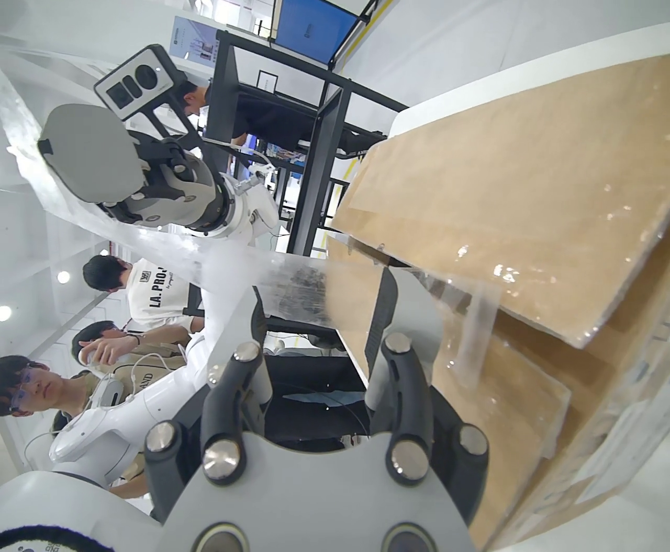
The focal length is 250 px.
Does point (458, 162) or point (378, 184) sit farther from the camera?
=> Point (378, 184).
Of point (551, 69) and point (512, 219), which lies nearer to the camera?
=> Point (512, 219).
Give me the range from the camera to point (525, 490). Measure in mm. Roughly is fine.
=> 107 millimeters.
i need the depth for point (137, 191)
Measure in mm. Roughly is fine.
=> 164 millimeters.
please estimate depth for point (538, 237)
Measure in mm. Roughly is fine.
=> 105 millimeters.
